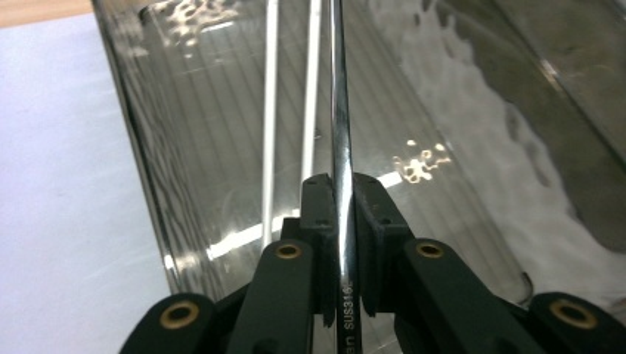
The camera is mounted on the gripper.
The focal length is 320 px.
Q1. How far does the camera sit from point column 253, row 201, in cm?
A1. It's 17.0 centimeters away.

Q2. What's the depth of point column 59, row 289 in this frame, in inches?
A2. That's 5.9 inches.

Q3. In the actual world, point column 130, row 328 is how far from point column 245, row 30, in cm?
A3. About 18.5 centimeters apart.

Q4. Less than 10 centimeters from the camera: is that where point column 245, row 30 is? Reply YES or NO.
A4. NO.

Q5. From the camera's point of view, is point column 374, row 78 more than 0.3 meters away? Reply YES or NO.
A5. NO.

